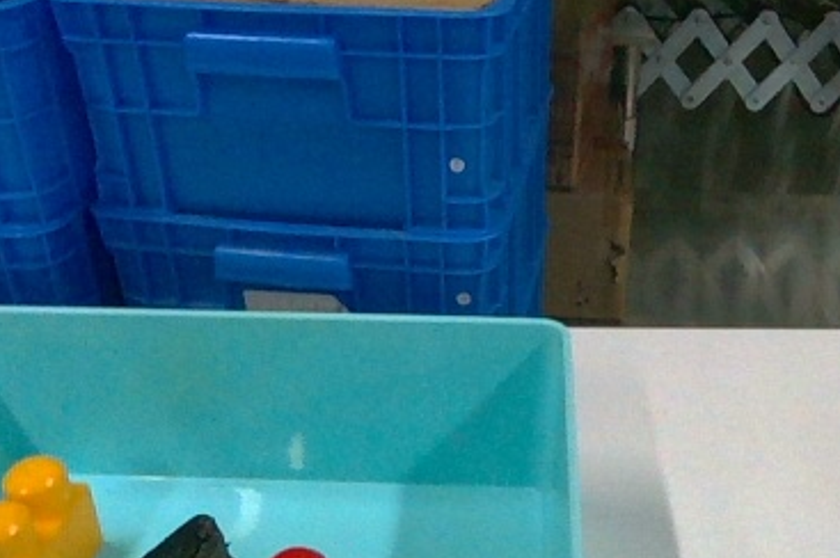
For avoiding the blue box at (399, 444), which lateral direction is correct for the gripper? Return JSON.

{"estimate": "right"}

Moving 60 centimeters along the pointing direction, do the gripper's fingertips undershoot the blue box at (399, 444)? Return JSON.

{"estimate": false}

